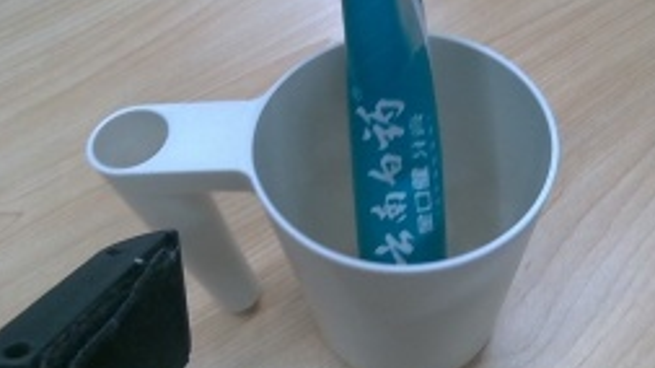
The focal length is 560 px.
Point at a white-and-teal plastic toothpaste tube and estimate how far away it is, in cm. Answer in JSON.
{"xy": [407, 161], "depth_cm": 14.1}
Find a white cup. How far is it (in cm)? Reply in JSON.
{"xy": [407, 317], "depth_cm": 14.5}
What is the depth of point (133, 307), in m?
0.075
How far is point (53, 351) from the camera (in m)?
0.061
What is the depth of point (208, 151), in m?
0.136
